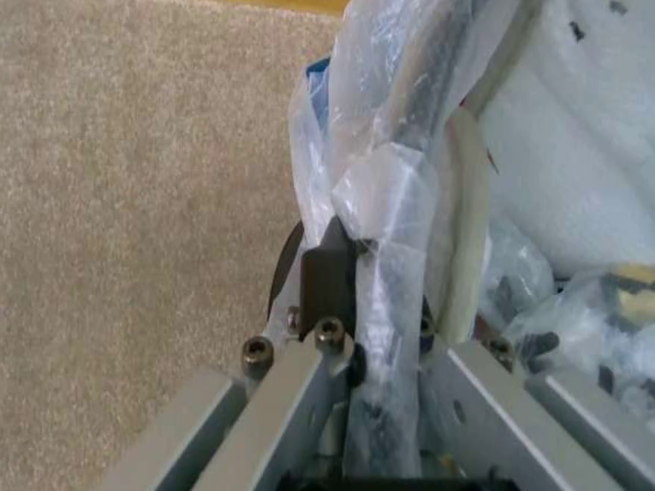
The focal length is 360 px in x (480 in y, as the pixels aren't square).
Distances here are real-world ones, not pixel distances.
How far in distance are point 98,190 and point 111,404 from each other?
0.551 feet

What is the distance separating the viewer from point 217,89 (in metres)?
0.454

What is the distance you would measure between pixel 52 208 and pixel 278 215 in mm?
240

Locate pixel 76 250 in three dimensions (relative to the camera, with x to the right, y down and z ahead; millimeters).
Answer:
(-256, 4, 360)

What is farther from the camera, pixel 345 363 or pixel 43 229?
pixel 43 229

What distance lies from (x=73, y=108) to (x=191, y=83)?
0.131 m

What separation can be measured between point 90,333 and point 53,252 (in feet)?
0.239

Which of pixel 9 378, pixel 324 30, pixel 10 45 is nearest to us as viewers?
pixel 9 378

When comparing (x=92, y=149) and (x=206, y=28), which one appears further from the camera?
(x=206, y=28)

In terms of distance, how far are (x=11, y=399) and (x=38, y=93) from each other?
0.239 metres

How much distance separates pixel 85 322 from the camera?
35.0cm

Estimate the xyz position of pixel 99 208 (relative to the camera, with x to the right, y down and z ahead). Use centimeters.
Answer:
(-24.3, -3.0, 37.6)

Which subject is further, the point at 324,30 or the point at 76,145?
the point at 324,30

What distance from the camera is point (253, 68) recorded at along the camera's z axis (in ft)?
1.570

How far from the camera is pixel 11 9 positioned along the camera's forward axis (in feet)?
1.281

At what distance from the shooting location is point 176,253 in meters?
0.395

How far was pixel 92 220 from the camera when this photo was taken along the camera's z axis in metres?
0.370

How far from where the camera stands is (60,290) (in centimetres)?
34.7

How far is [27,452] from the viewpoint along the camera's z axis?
0.314 meters

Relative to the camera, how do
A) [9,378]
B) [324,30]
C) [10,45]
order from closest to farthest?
[9,378], [10,45], [324,30]

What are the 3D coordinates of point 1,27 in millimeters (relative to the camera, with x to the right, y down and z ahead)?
(-358, -180, 383)

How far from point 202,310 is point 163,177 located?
12.4 cm

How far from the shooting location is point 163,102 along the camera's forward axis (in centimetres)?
42.6
